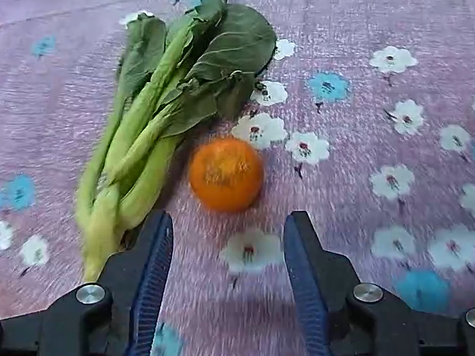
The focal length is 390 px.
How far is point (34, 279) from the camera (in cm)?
17.1
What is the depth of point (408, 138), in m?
0.174
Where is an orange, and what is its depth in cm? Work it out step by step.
Position in the image: (227, 170)
Edge pixels: (225, 136), (225, 212)
Span in the image = 212 − 136 = 76 px
True span ≈ 3.3 cm
Distance from the camera = focal length × true span / span in the image = 390 × 3.3 / 76 = 16.9 cm
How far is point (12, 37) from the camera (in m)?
0.319
